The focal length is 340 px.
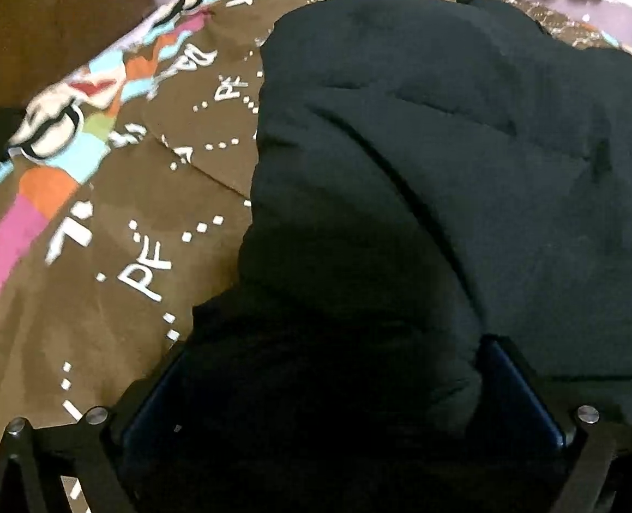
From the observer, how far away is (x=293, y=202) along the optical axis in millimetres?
121

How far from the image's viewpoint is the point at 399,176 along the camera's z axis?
4.45 inches

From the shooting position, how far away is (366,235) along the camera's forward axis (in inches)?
4.25

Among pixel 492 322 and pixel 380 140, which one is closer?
pixel 492 322

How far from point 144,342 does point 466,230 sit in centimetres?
12.7

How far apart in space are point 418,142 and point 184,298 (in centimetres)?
11.1

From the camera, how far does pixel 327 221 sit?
113mm

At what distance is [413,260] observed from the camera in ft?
0.336

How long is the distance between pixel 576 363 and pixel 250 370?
11.5 centimetres

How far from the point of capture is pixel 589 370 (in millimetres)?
87

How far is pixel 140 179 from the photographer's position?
0.196 m

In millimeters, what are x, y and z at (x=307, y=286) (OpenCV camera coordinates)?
(-3, 10, 108)

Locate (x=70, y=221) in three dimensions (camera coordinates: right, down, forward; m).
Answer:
(-0.202, -0.027, 0.218)

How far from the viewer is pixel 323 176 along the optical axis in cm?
11.9

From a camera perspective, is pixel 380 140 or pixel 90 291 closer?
pixel 380 140

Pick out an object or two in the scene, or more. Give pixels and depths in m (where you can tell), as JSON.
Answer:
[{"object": "brown patterned cover", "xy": [115, 219], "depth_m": 0.176}, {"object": "big dark puffy jacket", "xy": [498, 165]}, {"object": "brown headboard", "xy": [7, 17]}]

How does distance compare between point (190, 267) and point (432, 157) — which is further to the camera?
point (190, 267)

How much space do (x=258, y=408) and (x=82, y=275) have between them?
14.9 cm
